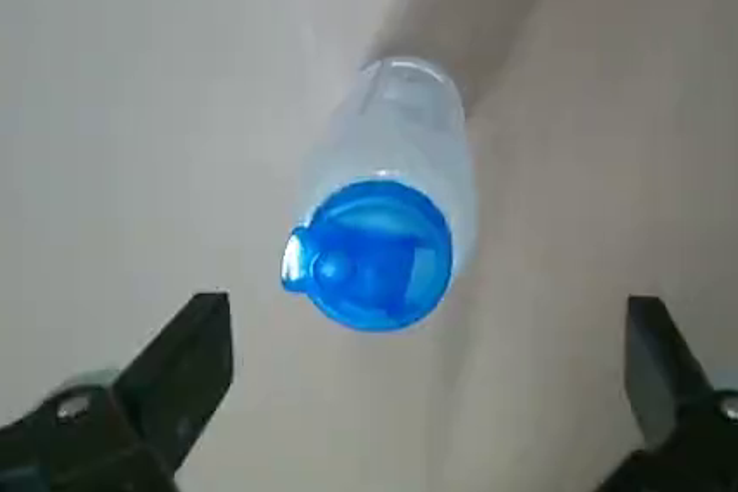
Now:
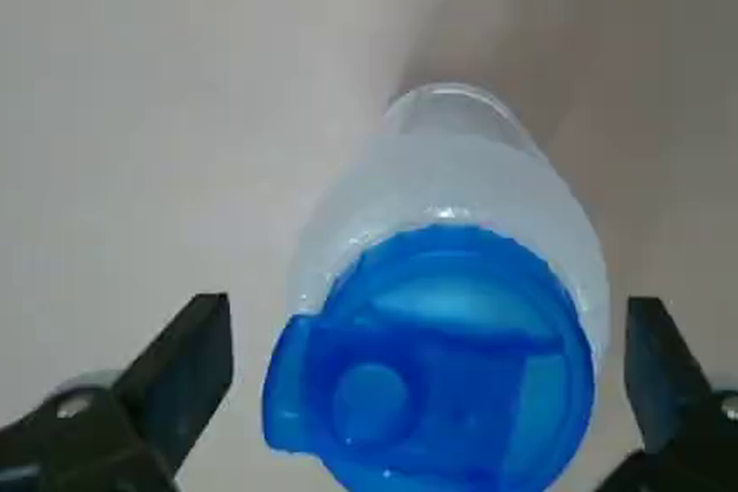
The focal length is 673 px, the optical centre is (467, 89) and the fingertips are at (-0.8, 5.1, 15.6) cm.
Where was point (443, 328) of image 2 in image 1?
[374, 233]
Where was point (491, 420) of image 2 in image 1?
[397, 275]
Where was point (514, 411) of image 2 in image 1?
[409, 272]
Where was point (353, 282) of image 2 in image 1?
[327, 209]
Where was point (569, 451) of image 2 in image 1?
[439, 294]
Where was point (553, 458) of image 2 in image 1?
[430, 296]
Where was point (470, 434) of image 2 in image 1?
[387, 281]
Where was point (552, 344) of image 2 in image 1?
[429, 242]
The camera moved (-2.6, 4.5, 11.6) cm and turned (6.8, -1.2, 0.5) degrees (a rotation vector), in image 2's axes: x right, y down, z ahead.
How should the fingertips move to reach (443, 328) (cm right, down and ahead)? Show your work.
In image 1: (374, 233)
Lens distortion: small
Without the rotation = (374, 233) rotated by (-6.8, 1.2, -0.5) degrees = (387, 319)
Parallax in x = 387 - 443 = -56 px
Pixels from centre = 387 - 467 = -80 px
Depth = (focal length * move right - pixels from centre * move ahead) / parallax = (673 * (-2.6) - (-80) * 11.6) / (-56) = (-1749.8 - (-928)) / (-56) = -821.8 / (-56) = 14.7 cm
Right of the camera = (x - centre x) * depth / focal length = (443 - 467) * 14.7 / 673 = -0.5 cm
Down from the camera = (y - centre y) * depth / focal length = (328 - 89) * 14.7 / 673 = 5.2 cm
Offset = (right, down, depth) - fingertips = (-0.5, 5.2, 14.7) - (-0.8, 5.1, 15.6) = (0.3, 0.1, -0.9) cm
Between the fingers? yes
